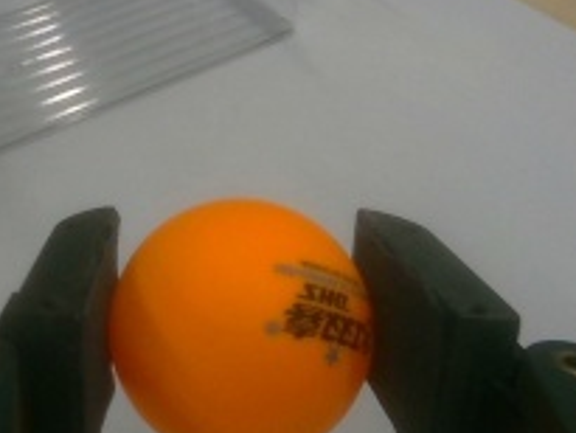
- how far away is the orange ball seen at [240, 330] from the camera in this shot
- 0.066 meters
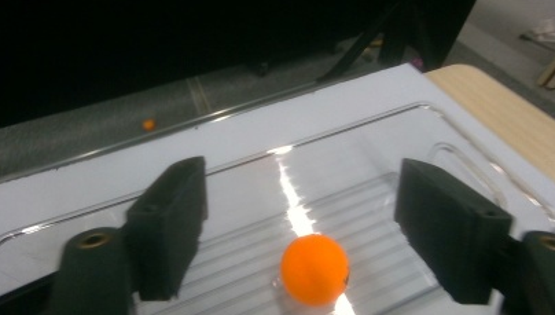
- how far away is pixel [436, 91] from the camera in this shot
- 0.314 meters
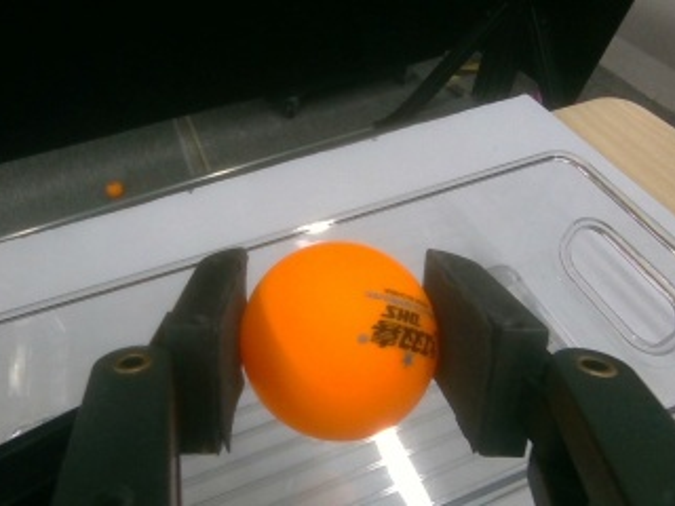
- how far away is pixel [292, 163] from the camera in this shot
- 0.292 meters
